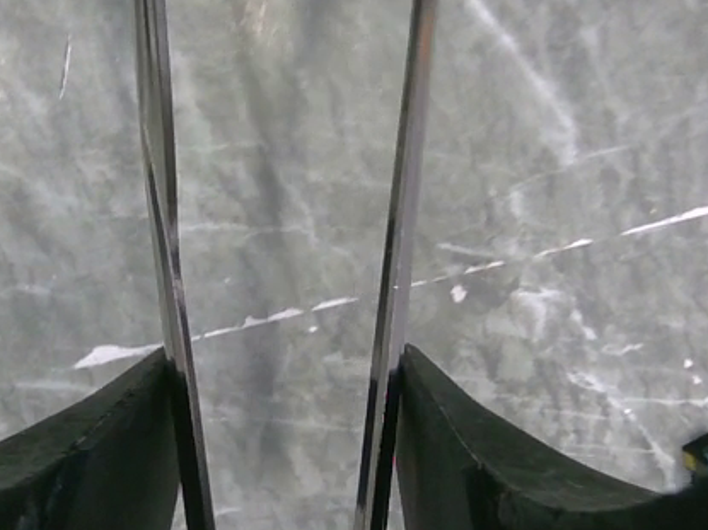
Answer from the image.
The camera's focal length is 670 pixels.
Of the two, the spot at (227, 16) and the spot at (475, 247), the farther is the spot at (475, 247).
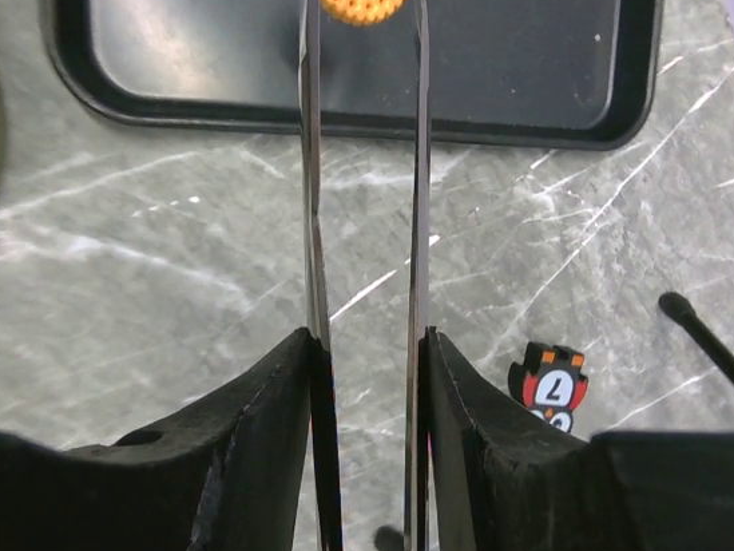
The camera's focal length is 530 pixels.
Of the two, the spot at (603, 246) and the spot at (217, 512), the farther is the spot at (603, 246).
